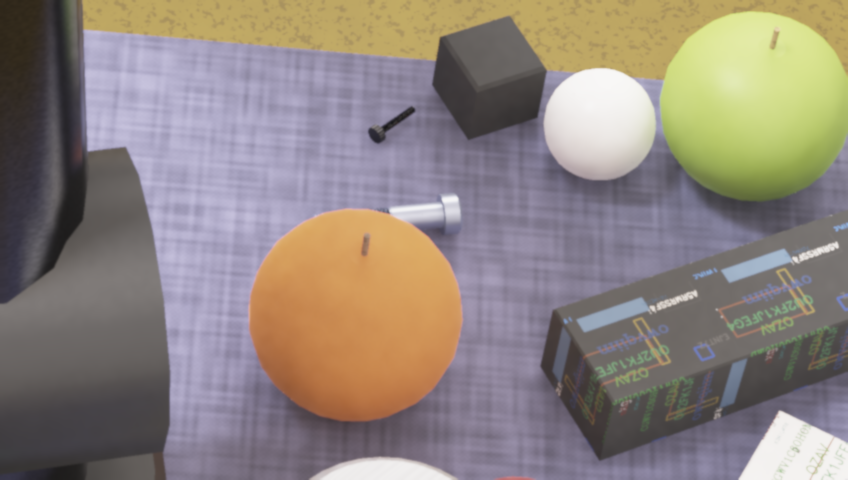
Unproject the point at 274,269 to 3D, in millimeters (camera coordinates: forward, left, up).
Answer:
(1151, 52, -10)

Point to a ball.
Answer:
[599,124]

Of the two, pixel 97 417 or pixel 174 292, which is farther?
pixel 174 292

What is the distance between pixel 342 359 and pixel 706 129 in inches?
7.16

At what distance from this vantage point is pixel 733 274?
3.936 ft

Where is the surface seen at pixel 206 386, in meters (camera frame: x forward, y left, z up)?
(1.187, 0.078, -0.053)

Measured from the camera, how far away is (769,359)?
3.890ft

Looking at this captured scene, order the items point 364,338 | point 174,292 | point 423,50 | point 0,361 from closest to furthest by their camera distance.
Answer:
point 0,361, point 364,338, point 174,292, point 423,50

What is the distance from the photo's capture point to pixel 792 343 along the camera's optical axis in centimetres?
118.5

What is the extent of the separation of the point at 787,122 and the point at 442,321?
16.4cm

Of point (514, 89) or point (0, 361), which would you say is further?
point (514, 89)

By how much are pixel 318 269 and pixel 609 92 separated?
0.525 feet

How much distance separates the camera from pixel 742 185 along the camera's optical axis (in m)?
1.24

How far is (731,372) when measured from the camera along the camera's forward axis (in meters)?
1.18

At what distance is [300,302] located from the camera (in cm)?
113.9

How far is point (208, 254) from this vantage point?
122.5 cm

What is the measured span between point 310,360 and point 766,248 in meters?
0.18

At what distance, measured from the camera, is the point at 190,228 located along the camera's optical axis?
4.043 feet
